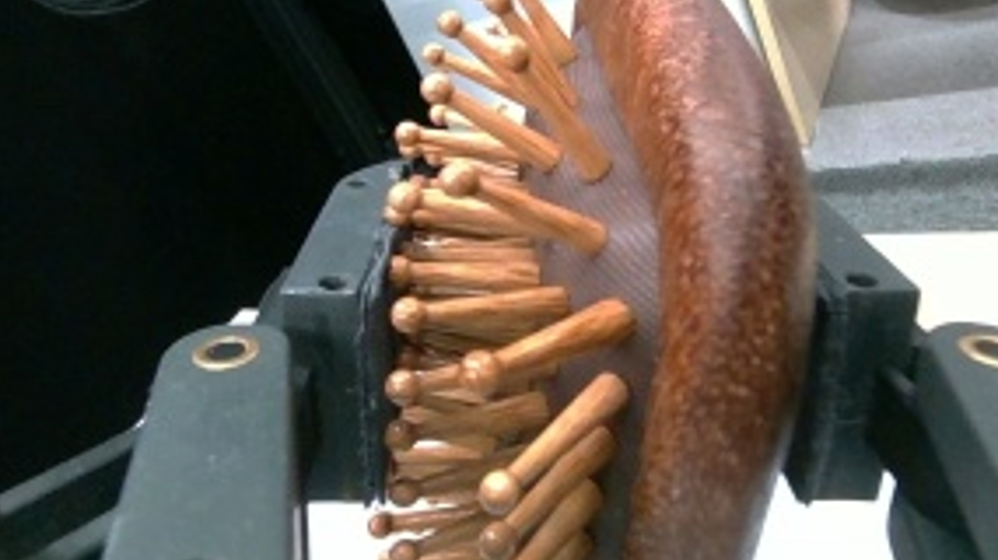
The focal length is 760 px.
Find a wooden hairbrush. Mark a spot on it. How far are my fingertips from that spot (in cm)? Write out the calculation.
Where the fingertips would meet: at (555, 218), depth ≈ 11.2 cm
Wooden hairbrush: at (604, 264), depth ≈ 8.8 cm
Ahead = object depth − fingertip depth = 8.8 − 11.2 = -2.4 cm
Right of the fingertips ≈ 0.4 cm
Down from the fingertips ≈ 0.4 cm
Distance = √(ahead² + right² + down²) = √((-2.4)² + 0.4² + 0.4²) = 2.5 cm
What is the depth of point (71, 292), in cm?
124.6
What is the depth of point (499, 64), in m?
0.100
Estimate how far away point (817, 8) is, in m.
1.544
